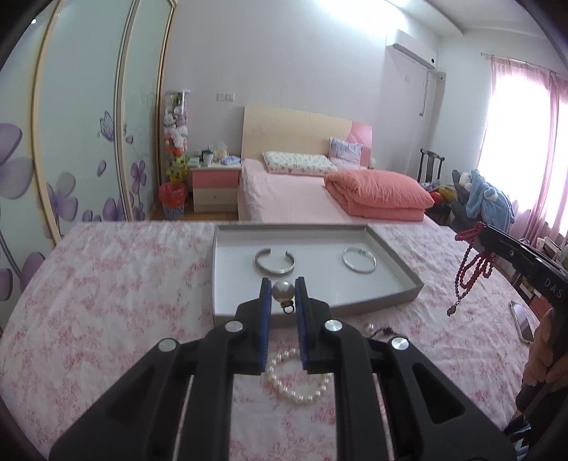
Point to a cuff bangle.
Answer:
(275, 261)

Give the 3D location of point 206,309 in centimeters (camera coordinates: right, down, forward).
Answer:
(-10.1, 10.4, 26.3)

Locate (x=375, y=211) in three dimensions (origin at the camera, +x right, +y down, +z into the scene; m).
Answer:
(0.586, -0.129, 1.300)

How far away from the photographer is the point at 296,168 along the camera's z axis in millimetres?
1833

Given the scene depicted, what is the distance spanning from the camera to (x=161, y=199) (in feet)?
5.70

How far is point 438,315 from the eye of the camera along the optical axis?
28.5 cm

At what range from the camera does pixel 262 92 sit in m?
1.86

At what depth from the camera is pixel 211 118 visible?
1880 millimetres

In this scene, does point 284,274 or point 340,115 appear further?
point 340,115

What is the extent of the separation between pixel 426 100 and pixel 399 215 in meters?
2.34

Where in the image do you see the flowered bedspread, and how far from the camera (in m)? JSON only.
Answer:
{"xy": [107, 284], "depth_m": 0.253}

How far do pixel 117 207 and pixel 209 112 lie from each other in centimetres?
128.7

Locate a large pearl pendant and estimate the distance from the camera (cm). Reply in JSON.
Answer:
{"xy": [282, 291], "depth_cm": 12.3}

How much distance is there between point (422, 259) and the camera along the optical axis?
427 mm

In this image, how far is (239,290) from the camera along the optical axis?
0.993ft

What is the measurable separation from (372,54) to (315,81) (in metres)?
0.88

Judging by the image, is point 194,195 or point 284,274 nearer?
point 284,274

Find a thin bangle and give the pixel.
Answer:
(359, 260)

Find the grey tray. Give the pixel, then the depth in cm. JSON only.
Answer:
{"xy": [394, 284], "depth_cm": 34.7}

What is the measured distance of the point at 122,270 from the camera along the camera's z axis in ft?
0.95

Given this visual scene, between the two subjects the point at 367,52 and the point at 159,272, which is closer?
the point at 159,272

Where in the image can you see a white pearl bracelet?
(296,383)

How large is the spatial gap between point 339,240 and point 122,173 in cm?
146.3
